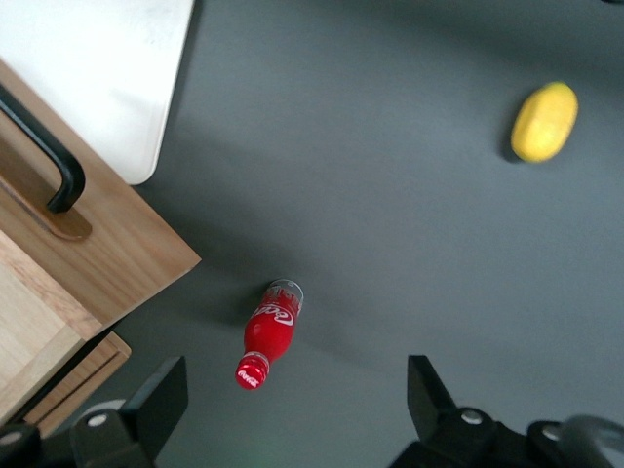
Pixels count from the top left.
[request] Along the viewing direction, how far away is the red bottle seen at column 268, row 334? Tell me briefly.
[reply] I'd say 0.393 meters.
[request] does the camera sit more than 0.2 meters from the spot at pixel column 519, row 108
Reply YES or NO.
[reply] YES.
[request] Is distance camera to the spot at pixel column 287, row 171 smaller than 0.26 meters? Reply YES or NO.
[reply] NO.
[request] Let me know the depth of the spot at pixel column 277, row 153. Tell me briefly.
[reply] Estimated at 0.481 meters.
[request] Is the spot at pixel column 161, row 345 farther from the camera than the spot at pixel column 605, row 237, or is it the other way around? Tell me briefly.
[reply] I'd go with the spot at pixel column 161, row 345.
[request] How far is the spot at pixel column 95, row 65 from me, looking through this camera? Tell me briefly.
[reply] 0.468 meters from the camera.
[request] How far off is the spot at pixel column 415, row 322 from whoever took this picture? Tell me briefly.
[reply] The spot at pixel column 415, row 322 sits about 0.520 meters away.
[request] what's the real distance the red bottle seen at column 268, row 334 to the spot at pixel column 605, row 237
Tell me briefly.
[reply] Around 0.441 meters.
